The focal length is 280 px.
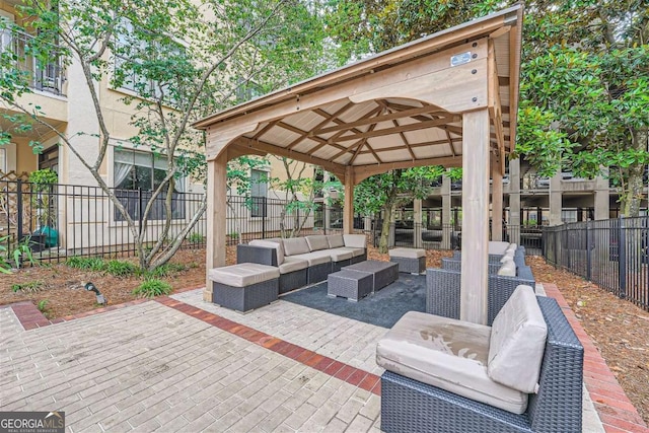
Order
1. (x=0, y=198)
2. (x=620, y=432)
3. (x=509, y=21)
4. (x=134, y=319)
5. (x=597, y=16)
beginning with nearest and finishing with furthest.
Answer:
1. (x=620, y=432)
2. (x=509, y=21)
3. (x=134, y=319)
4. (x=0, y=198)
5. (x=597, y=16)

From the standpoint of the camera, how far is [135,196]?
871 centimetres

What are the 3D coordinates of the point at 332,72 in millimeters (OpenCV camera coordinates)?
(90, -1702, 3295)

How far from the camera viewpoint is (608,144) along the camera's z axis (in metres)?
8.38

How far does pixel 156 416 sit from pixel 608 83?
1126 cm

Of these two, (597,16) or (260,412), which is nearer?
(260,412)

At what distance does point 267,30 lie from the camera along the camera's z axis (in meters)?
6.76

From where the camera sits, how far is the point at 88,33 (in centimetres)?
525

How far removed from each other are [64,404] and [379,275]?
14.6ft

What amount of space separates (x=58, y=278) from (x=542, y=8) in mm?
13353

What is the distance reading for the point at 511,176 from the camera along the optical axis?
14.1 meters

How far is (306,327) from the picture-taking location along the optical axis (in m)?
3.71

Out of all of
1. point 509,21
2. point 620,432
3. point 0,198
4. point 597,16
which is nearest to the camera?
point 620,432

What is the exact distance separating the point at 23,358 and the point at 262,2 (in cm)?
751

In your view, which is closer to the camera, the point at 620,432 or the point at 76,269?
the point at 620,432

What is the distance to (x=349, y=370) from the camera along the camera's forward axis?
270 centimetres

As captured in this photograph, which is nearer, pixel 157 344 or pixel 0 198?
pixel 157 344

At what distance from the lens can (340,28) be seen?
8.60 m

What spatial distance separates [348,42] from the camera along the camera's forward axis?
8.85 m

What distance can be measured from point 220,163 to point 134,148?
5.64 meters

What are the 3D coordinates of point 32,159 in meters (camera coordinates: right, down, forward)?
(-9.89, -1.93, 9.46)

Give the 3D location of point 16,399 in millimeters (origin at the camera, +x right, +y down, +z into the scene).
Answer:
(-2483, 1473, 2250)

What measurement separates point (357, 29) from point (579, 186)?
1264 centimetres
